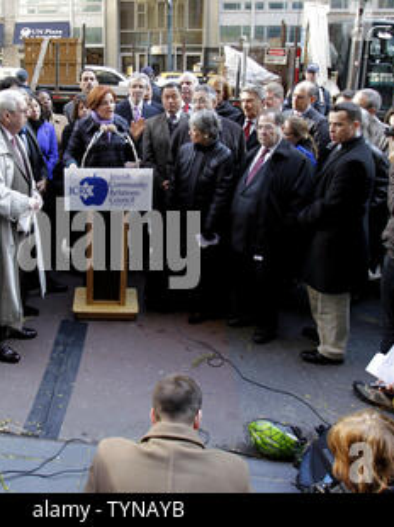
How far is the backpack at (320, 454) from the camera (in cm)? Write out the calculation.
Edge pixels: (319, 424), (332, 491)
Actual size ≈ 33.6 cm
Size in pixels = √((332 − 319)² + (491 − 424)²) = 68 px
Focal length ≈ 610 px
Distance = focal length × actual size / size in pixels = 610 × 33.6 / 68 = 301.4 cm
